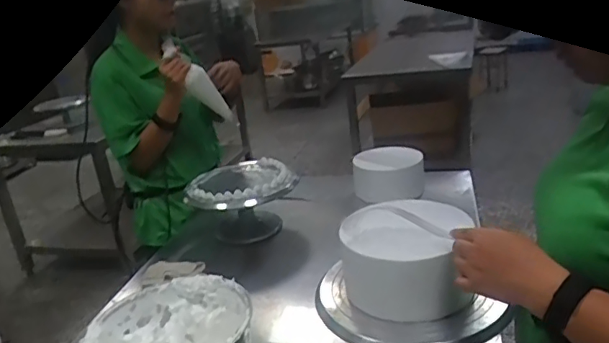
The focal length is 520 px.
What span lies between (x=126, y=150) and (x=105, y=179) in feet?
3.37

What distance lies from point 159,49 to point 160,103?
0.14m

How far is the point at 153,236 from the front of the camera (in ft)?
4.53

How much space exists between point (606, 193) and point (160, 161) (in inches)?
39.51

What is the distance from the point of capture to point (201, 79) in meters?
1.21

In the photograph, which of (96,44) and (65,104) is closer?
(96,44)

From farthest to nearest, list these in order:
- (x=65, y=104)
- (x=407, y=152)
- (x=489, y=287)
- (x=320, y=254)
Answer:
(x=65, y=104) > (x=407, y=152) > (x=320, y=254) > (x=489, y=287)

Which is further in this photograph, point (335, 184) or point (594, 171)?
point (335, 184)

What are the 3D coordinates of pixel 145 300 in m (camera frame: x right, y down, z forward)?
(-0.265, 0.215, 0.874)

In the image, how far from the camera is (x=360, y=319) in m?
0.72

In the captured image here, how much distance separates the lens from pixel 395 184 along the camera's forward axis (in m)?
1.32

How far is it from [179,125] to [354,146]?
1410 millimetres

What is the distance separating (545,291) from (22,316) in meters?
2.24

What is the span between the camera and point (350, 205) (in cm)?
143.6

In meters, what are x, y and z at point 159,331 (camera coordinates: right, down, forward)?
(-0.232, 0.256, 0.837)

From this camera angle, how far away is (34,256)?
99.76 inches

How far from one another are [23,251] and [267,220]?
5.803 feet

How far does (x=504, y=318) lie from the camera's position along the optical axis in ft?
2.37

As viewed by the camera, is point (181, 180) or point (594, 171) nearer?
point (594, 171)

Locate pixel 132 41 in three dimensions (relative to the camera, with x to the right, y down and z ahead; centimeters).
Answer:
(-41.7, -31.6, 127.4)

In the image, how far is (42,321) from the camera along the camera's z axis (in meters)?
2.22

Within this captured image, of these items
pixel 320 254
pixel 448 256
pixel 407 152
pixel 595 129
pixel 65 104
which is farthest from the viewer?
pixel 65 104

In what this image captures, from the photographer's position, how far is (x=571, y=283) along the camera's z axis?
0.60 meters
